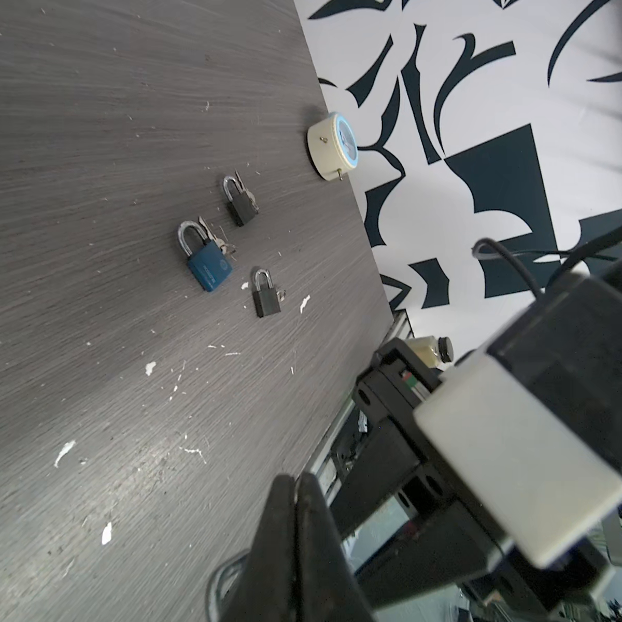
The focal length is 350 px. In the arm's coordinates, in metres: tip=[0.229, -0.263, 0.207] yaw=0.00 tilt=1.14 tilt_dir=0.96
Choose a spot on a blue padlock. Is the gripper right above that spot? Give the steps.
Blue padlock: pixel (208, 264)
Spot straight below the gripper: (288, 498)
Error right in the image ≈ 0.102 m, after correcting for the viewing angle (in raw pixels, the point is left of the landing spot)
Error up in the image ≈ 0.161 m
Image right, in the arm's axes = (cos(yaw), sin(yaw)) = (cos(0.00), sin(0.00)) = (1.000, 0.000)
Image up, in the arm's axes = (-sin(yaw), cos(yaw)) = (0.000, 1.000)
Move = error right * image right + error up * image up = 0.102 * (1.000, 0.000) + 0.161 * (0.000, 1.000) = (0.102, 0.161) m
Target = tip + move = (0.229, -0.263) + (0.102, 0.161) = (0.331, -0.102) m
Distance to move = sqrt(0.102^2 + 0.161^2) = 0.191 m
Lined up (within 0.02 m)? 0.191 >= 0.02, so no
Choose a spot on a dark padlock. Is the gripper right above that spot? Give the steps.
Dark padlock: pixel (243, 208)
Spot straight below the gripper: (288, 498)
Error right in the image ≈ 0.143 m, after correcting for the viewing angle (in raw pixels, the point is left of the landing spot)
Error up in the image ≈ 0.241 m
Image right, in the arm's axes = (cos(yaw), sin(yaw)) = (cos(0.00), sin(0.00)) = (1.000, 0.000)
Image up, in the arm's axes = (-sin(yaw), cos(yaw)) = (0.000, 1.000)
Move = error right * image right + error up * image up = 0.143 * (1.000, 0.000) + 0.241 * (0.000, 1.000) = (0.143, 0.241) m
Target = tip + move = (0.229, -0.263) + (0.143, 0.241) = (0.372, -0.022) m
Distance to move = sqrt(0.143^2 + 0.241^2) = 0.280 m
Lined up (within 0.02 m)? 0.280 >= 0.02, so no
